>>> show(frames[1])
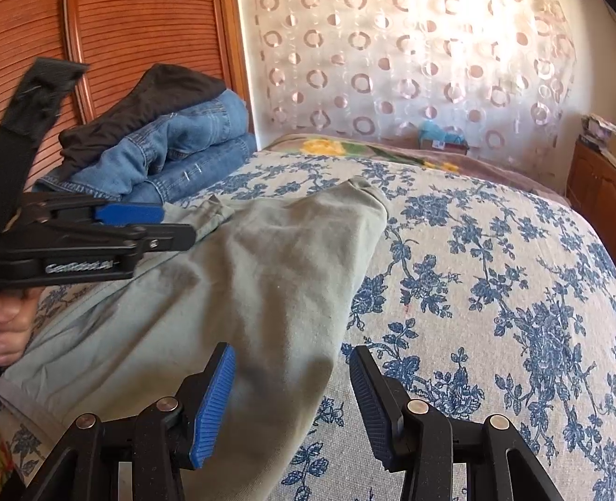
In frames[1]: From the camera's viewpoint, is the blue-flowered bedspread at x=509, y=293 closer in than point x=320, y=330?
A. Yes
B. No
B. No

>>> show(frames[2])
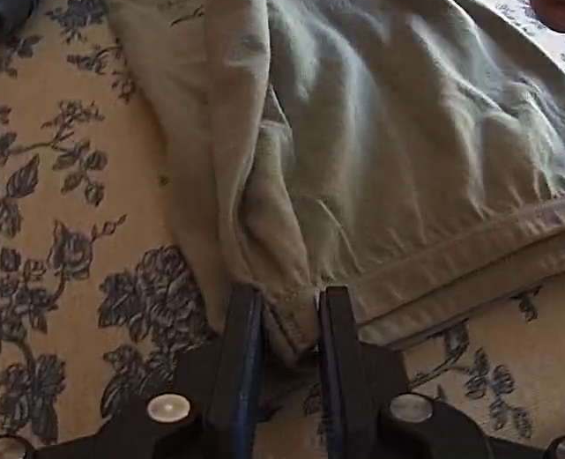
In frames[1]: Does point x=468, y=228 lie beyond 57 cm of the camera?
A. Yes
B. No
B. No

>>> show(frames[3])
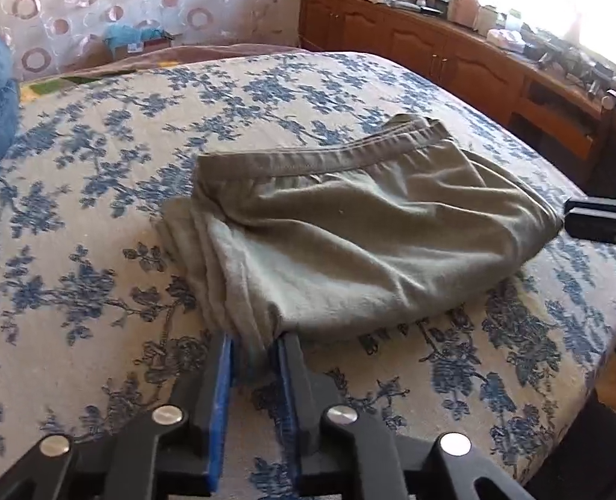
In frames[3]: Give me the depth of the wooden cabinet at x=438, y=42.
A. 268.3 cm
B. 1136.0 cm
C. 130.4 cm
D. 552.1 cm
C. 130.4 cm

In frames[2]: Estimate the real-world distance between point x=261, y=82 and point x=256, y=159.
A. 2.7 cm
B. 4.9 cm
A. 2.7 cm

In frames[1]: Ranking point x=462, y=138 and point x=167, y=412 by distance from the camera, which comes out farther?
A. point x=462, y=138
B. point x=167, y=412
A. point x=462, y=138

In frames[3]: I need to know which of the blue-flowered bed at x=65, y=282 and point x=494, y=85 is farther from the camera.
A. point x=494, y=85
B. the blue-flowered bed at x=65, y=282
A. point x=494, y=85

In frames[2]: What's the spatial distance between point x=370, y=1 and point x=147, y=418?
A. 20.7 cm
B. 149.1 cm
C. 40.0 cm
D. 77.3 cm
A. 20.7 cm

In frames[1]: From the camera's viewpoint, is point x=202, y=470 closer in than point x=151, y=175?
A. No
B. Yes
B. Yes

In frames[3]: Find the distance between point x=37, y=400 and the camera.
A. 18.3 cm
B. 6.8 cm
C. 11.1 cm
C. 11.1 cm

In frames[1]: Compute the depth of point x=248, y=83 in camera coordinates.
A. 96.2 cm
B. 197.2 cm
B. 197.2 cm

